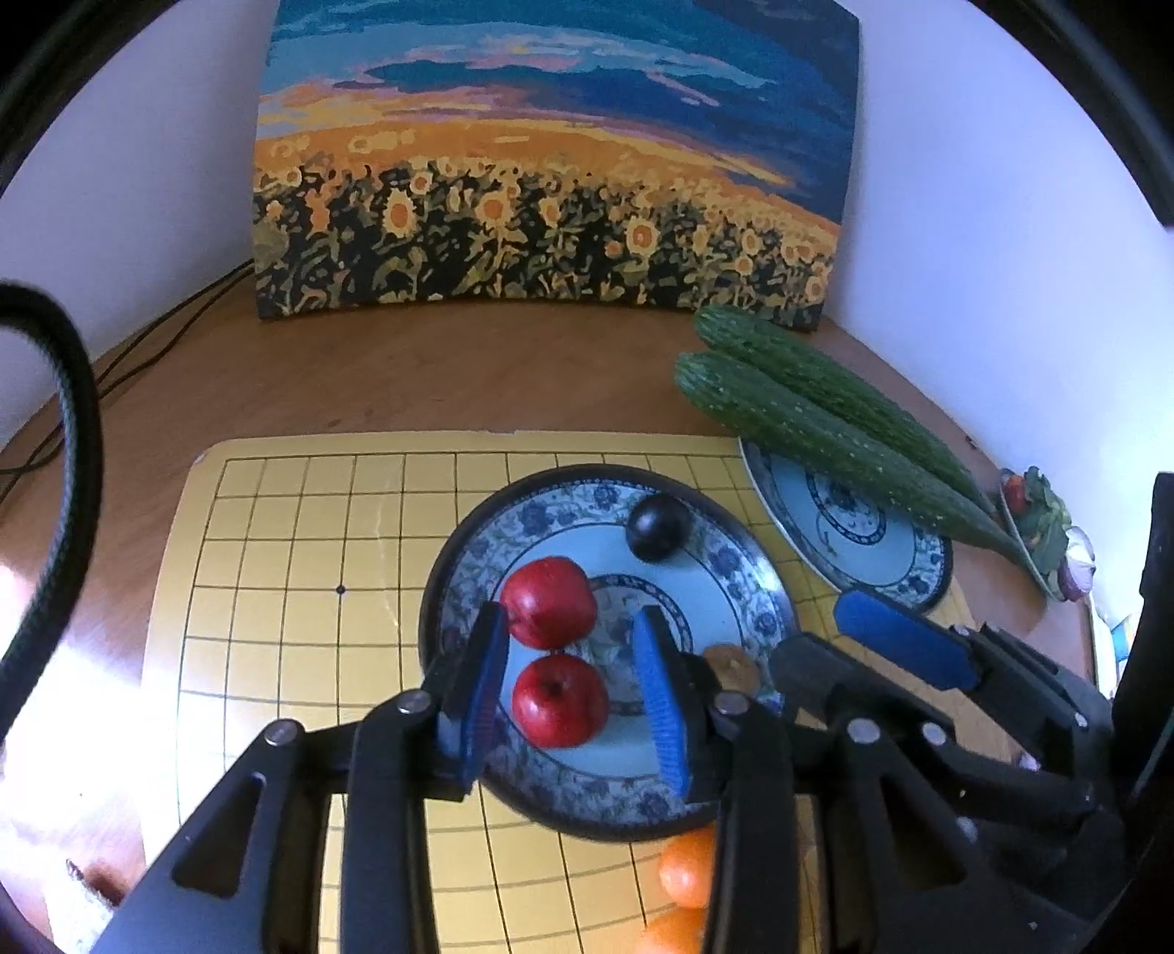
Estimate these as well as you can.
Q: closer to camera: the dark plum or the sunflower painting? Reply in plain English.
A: The dark plum.
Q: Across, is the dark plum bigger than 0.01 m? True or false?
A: true
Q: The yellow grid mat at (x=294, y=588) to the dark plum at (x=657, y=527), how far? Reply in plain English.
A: approx 0.143 m
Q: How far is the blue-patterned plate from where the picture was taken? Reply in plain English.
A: I'd say 0.183 m.
